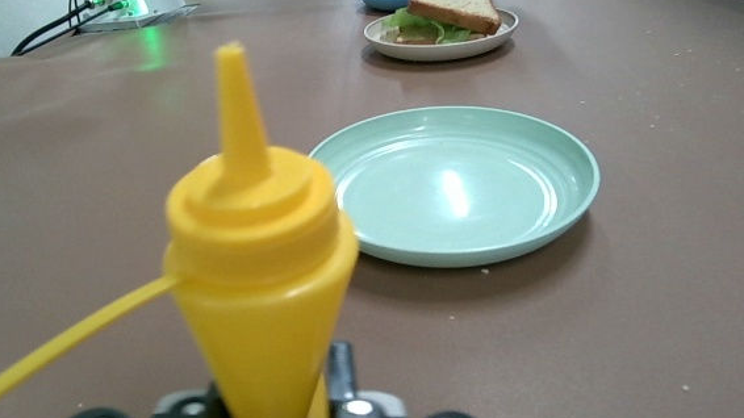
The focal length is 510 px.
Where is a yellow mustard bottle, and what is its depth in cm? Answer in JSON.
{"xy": [263, 249], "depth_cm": 8.6}
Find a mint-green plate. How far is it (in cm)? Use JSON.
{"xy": [444, 187], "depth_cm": 36.4}
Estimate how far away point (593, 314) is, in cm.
25.5
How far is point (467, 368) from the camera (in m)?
0.24
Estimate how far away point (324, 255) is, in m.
0.09
